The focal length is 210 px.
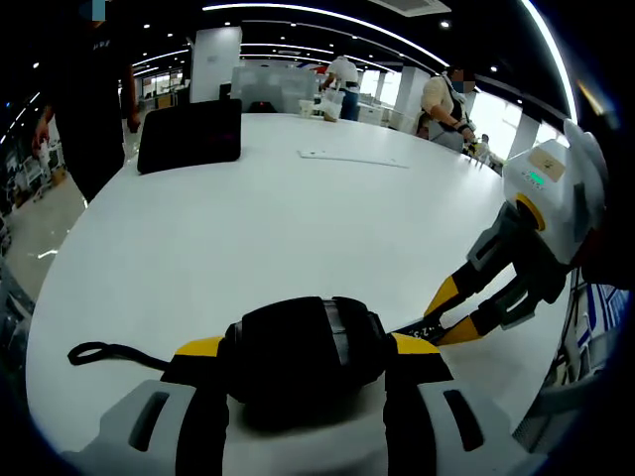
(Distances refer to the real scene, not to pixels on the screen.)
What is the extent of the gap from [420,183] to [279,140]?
384mm

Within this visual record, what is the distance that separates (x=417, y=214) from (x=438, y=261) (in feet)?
0.364

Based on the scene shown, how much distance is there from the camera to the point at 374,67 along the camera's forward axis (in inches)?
187.66

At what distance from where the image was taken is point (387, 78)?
4757mm

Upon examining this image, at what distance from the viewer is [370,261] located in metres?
0.236

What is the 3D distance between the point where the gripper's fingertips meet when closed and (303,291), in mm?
80

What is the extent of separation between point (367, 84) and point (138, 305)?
7.421 meters

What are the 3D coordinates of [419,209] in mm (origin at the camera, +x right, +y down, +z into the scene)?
(198, -59, 352)

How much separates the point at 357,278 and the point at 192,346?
6.75 inches

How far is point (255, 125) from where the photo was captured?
629 mm

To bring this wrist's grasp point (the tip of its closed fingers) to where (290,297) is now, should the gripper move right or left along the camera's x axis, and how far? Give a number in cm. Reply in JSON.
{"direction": "left", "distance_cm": 2.4}

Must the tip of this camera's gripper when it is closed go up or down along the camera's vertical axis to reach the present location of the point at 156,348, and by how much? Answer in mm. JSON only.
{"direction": "down", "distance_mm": 29}

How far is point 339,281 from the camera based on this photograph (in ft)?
0.689

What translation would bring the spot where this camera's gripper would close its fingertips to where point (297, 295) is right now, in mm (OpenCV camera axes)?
(-18, -9, 74)

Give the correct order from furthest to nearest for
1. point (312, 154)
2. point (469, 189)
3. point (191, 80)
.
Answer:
point (191, 80) → point (469, 189) → point (312, 154)

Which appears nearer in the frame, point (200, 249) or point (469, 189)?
point (200, 249)

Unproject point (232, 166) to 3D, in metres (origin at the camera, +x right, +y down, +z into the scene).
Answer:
(-0.154, -0.145, 0.366)

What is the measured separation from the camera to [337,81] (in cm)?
220.7

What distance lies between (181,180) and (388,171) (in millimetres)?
451

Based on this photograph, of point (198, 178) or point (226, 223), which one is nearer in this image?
point (226, 223)

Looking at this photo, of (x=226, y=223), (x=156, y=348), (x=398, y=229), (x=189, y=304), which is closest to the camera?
(x=156, y=348)

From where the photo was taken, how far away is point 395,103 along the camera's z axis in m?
4.816

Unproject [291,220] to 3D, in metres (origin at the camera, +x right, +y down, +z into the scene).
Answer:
(-0.028, -0.027, 0.268)

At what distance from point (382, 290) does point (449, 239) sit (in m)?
0.190

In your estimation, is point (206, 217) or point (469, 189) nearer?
point (206, 217)

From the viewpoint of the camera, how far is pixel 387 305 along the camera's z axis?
0.195 m

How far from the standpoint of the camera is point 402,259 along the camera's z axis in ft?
0.811
